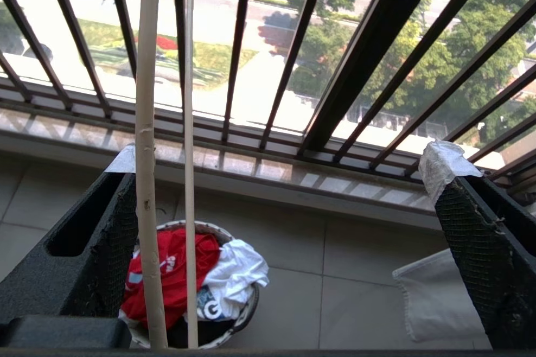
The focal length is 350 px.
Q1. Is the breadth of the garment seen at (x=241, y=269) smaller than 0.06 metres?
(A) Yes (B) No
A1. (B)

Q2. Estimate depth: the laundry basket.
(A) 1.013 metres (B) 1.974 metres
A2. (A)

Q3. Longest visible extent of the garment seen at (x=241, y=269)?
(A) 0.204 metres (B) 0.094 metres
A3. (A)

